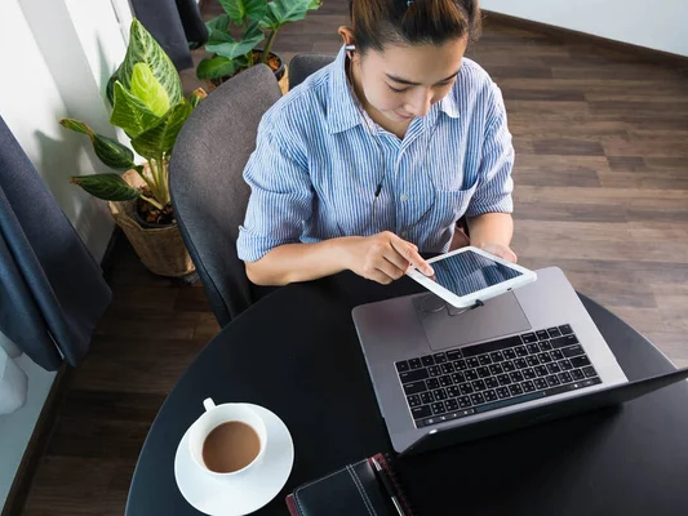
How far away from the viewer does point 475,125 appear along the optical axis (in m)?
1.11

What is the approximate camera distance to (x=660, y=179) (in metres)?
2.36

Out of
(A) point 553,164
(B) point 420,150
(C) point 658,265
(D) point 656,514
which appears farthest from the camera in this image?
(A) point 553,164

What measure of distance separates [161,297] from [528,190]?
4.89 ft

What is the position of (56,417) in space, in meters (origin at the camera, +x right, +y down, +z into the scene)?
(-0.84, 0.47, 1.68)

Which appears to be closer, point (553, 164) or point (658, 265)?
point (658, 265)

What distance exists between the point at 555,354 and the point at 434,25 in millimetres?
533

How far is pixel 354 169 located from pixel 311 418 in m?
0.46

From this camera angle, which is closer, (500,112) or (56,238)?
(500,112)

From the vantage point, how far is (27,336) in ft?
4.33

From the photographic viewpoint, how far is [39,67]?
1.64 metres

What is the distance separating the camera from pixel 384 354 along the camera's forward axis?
905mm

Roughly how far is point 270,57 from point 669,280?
68.4 inches

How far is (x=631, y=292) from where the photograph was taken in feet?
6.51

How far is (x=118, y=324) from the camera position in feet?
6.22

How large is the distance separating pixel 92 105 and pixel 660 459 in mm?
1728

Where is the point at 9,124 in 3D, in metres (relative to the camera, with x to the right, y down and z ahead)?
(-0.86, -0.34, 1.47)

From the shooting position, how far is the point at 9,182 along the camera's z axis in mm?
1191

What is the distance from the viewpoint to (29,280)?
1.22 m

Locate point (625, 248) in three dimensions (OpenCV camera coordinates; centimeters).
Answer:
(105, -4, 212)

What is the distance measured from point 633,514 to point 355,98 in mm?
756

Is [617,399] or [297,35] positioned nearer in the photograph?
[617,399]

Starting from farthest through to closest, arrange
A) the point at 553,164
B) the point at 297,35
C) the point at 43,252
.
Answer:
1. the point at 297,35
2. the point at 553,164
3. the point at 43,252
